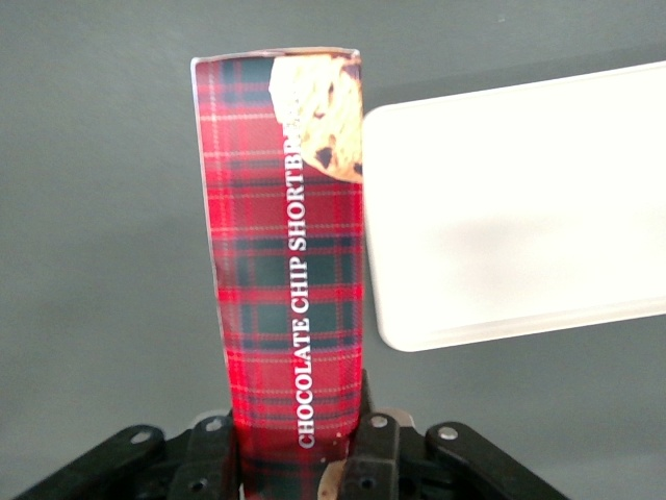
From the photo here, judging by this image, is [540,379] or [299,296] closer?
[299,296]

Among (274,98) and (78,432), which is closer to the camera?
(274,98)

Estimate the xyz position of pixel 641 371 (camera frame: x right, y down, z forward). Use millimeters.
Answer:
(365, 138, 480)

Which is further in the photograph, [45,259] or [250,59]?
[45,259]

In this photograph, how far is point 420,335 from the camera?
461 mm

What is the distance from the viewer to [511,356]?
1.547ft

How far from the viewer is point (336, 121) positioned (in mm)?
96

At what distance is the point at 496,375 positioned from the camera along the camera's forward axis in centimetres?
47.7

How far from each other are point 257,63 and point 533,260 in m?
0.42

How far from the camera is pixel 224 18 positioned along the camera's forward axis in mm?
377

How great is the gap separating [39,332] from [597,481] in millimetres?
705

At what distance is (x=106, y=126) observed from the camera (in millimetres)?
398

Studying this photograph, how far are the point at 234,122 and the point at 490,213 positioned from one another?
383 millimetres

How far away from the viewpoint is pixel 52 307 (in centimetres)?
44.1

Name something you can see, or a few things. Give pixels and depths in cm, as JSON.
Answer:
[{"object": "box", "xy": [284, 251], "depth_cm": 10.1}, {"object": "tray", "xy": [520, 208], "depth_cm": 42.8}]

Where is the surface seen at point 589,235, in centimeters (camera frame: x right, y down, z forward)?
(27.6, -2.1, 43.6)

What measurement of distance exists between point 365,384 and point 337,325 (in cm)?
4.7

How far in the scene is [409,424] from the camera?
12.9cm
